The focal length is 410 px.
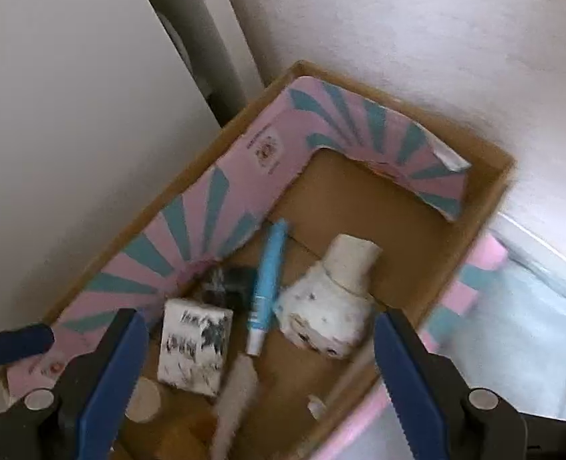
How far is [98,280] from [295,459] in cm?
16.5

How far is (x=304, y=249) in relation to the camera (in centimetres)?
33.1

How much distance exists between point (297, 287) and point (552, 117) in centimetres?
20.4

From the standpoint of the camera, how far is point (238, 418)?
26.7 cm

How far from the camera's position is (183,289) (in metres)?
0.309

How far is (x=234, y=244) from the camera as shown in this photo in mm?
316

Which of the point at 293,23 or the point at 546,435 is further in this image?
the point at 293,23

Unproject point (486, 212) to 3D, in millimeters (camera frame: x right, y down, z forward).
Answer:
(111, -8, 206)

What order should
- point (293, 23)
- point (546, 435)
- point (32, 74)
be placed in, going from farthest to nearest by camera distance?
point (293, 23) > point (32, 74) > point (546, 435)

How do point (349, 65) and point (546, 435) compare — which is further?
point (349, 65)

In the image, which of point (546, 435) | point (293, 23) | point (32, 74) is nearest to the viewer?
point (546, 435)

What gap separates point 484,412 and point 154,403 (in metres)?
0.261

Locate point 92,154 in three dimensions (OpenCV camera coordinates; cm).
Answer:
(-12.4, -4.8, 24.6)

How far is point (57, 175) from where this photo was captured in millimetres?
232

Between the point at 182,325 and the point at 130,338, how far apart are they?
0.621 ft

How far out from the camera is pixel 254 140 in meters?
0.289

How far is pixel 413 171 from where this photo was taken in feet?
0.932

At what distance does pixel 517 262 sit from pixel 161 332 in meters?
0.282

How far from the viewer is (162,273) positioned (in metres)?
0.285

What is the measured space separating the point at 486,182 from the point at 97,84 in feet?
0.829

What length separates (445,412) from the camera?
0.240ft

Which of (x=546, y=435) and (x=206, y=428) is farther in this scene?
(x=206, y=428)

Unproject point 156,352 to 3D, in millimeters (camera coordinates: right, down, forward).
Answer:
(-95, 95, 295)
